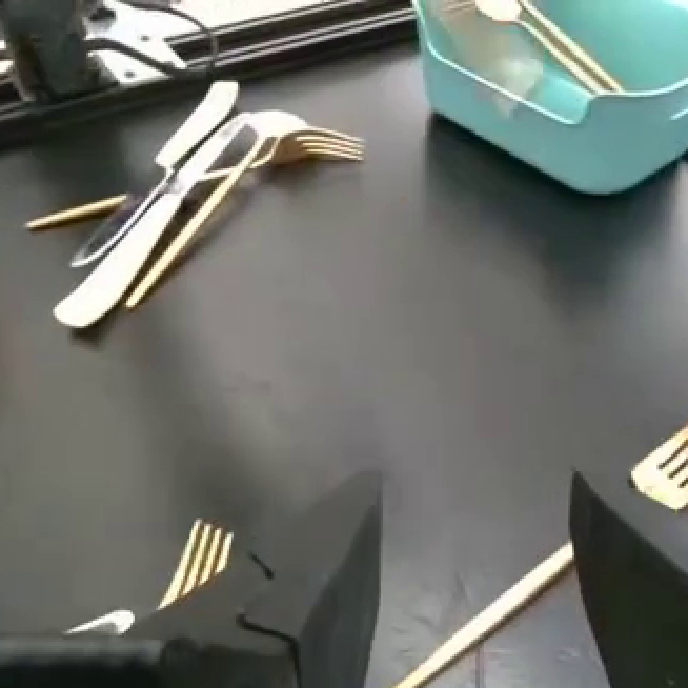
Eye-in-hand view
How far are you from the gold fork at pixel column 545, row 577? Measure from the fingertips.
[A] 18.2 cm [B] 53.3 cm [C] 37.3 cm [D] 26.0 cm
A
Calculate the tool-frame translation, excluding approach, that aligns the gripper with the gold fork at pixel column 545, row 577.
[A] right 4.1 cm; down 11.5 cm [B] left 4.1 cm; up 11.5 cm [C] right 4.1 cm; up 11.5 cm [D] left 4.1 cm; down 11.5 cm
A
